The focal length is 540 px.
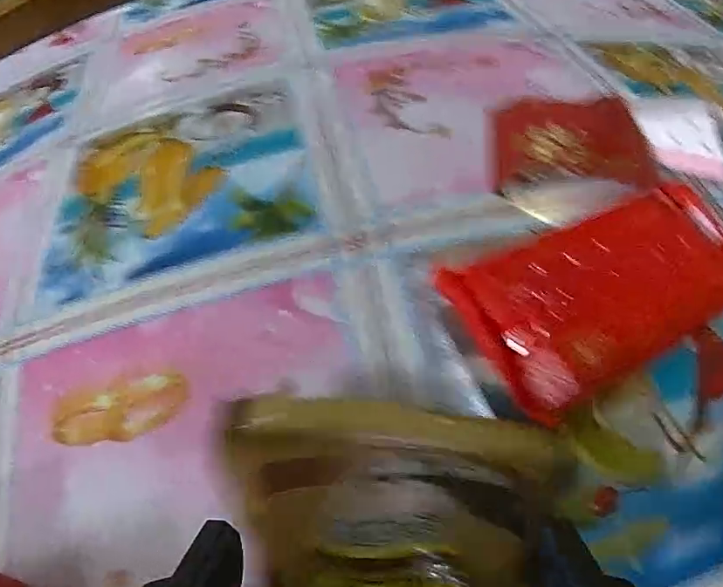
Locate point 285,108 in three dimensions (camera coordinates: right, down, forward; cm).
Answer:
(-3.7, -9.2, 25.5)

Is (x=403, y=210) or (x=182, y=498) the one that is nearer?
(x=182, y=498)

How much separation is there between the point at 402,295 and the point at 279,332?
0.133 ft

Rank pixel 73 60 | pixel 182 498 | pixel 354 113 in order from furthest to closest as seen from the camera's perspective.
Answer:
pixel 73 60, pixel 354 113, pixel 182 498

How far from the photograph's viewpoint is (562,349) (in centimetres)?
13.5

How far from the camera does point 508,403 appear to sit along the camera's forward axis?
14.4cm

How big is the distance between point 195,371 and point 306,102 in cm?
15.2

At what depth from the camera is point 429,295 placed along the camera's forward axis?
0.562 feet

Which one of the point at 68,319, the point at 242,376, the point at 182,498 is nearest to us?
the point at 182,498

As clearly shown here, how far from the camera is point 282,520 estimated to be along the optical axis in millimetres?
108

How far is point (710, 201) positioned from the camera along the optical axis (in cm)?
18.9

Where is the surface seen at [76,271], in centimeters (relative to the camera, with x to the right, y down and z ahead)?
(-11.9, -1.3, 20.4)

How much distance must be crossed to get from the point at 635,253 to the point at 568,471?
0.236 ft

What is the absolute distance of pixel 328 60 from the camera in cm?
28.3

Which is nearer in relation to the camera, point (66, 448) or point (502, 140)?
point (66, 448)

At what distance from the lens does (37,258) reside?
21.5 centimetres

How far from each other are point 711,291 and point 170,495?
0.575 feet

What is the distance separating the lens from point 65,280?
7.96 inches

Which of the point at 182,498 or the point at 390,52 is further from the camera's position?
the point at 390,52

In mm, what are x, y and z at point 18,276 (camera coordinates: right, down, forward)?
(-155, -14, 210)

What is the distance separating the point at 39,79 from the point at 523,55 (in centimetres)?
35.3

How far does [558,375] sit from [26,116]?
37.8 cm

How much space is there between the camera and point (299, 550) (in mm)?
102
